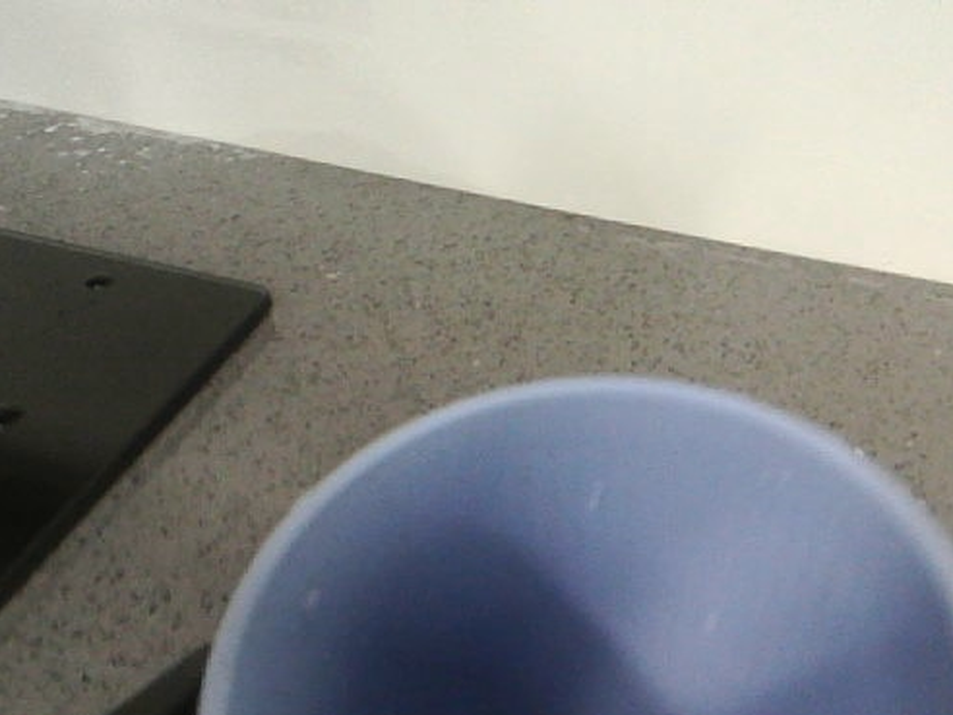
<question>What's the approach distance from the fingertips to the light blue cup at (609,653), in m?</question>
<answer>0.016 metres.</answer>
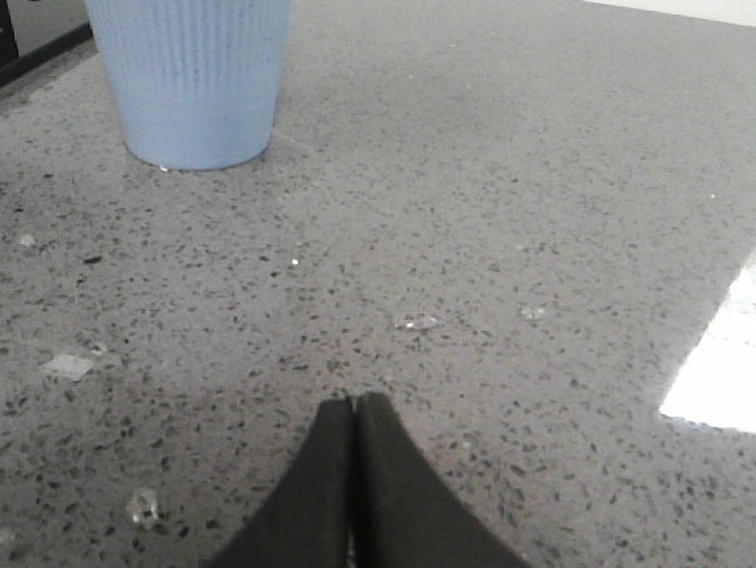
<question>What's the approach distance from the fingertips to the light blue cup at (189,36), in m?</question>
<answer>0.118 metres.</answer>
